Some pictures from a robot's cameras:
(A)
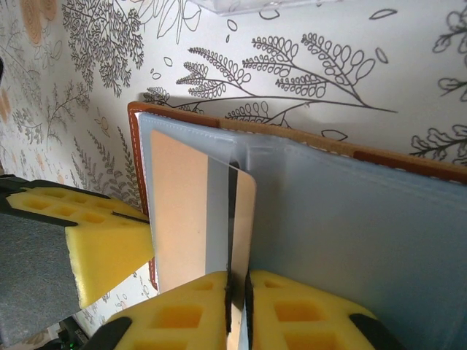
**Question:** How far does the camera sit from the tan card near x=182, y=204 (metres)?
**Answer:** 0.109

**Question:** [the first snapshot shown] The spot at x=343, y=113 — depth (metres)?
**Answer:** 0.068

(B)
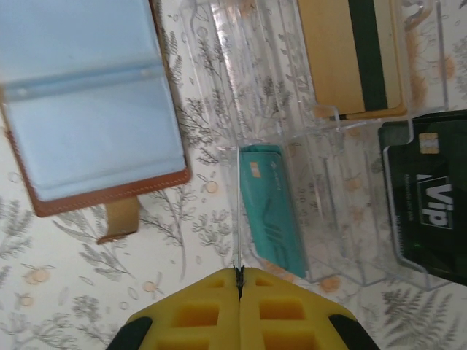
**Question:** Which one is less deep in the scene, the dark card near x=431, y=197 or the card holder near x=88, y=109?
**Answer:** dark card

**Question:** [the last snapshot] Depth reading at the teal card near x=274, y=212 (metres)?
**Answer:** 0.189

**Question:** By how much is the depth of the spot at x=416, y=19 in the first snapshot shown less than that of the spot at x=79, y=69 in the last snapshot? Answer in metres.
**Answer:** 0.118

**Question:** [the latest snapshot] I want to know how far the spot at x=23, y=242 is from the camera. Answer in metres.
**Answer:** 0.189

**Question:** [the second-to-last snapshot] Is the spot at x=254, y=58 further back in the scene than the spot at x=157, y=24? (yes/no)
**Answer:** no

